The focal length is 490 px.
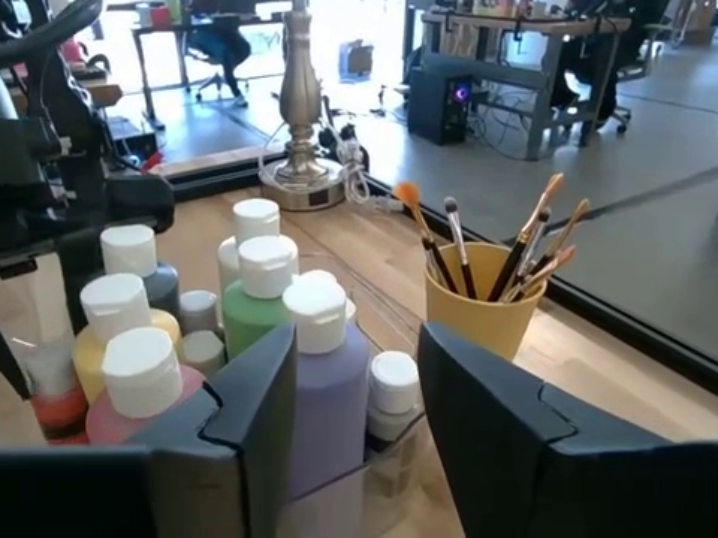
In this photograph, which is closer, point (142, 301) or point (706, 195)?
point (142, 301)

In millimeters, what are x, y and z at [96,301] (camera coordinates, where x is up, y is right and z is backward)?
(-14, -113, -202)

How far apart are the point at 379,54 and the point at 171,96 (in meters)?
2.090

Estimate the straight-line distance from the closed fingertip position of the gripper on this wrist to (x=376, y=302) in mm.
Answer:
384

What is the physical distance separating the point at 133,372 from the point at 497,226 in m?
2.370

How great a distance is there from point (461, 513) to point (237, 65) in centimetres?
467.6

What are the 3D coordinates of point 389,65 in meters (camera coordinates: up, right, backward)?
(2.007, 0.293, -4.782)

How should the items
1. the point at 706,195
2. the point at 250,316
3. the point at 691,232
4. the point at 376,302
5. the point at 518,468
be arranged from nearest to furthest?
the point at 518,468 < the point at 250,316 < the point at 376,302 < the point at 691,232 < the point at 706,195

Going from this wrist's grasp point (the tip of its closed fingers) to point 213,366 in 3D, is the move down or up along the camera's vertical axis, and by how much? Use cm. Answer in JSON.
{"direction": "down", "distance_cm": 3.7}

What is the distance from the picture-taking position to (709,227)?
95.99 inches

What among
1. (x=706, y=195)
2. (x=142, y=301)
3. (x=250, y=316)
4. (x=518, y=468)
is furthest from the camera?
(x=706, y=195)

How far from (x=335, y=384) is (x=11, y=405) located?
30.9 cm

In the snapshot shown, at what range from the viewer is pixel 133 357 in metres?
0.172

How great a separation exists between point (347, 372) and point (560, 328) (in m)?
0.317

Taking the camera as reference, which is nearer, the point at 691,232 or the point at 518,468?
the point at 518,468

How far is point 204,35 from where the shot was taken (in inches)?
158.35

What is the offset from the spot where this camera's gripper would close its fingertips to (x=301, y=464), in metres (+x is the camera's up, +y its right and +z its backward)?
(-0.075, -0.030, -0.119)

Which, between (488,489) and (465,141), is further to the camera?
(465,141)

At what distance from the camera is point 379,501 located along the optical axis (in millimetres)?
268

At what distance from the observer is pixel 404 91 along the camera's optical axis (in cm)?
378.2

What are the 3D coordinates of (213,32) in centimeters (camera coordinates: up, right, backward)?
(201.7, -124.2, -401.6)

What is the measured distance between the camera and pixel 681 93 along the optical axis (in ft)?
15.144

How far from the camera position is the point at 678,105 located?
4319mm

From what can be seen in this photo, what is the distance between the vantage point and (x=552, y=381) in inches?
15.85

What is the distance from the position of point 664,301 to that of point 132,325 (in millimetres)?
2113

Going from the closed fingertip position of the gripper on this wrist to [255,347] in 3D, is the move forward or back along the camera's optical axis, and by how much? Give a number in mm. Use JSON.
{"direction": "back", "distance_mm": 19}

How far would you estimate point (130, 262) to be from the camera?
0.248 m
